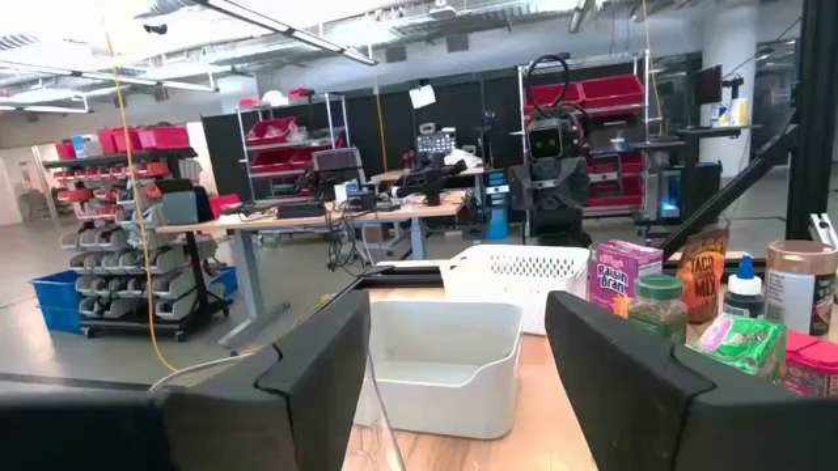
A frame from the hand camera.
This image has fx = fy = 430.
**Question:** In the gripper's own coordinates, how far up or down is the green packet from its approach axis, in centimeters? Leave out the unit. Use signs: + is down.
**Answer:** 10.0

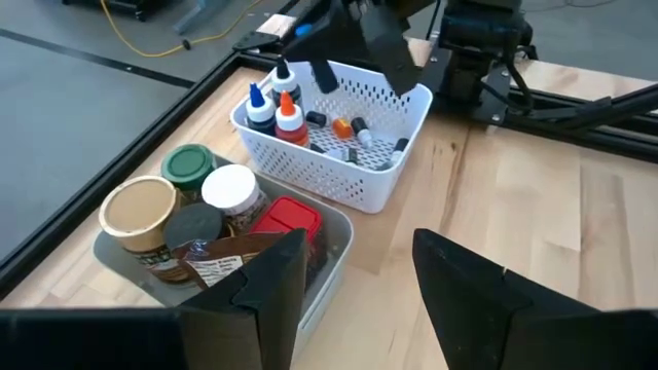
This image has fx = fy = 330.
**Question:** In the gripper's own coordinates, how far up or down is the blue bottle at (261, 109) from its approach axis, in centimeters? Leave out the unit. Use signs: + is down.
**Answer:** -1.4

